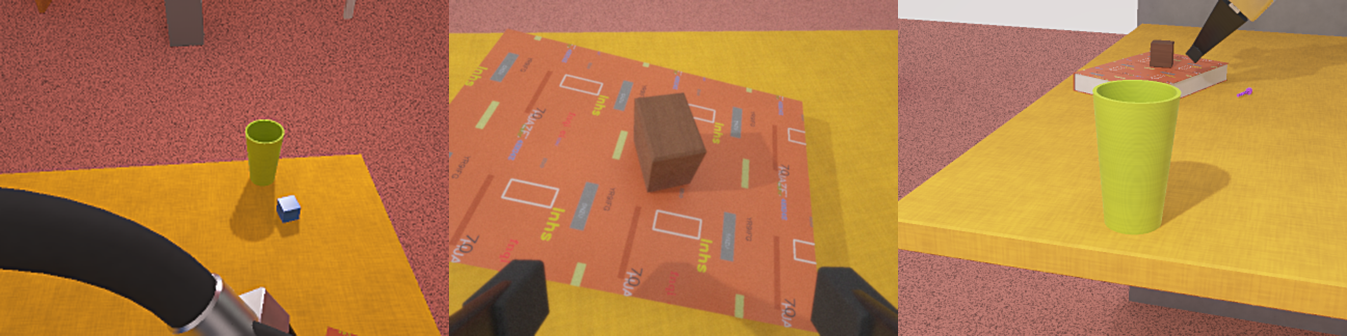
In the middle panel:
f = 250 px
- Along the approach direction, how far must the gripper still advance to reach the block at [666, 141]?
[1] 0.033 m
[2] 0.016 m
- [1] 0.033 m
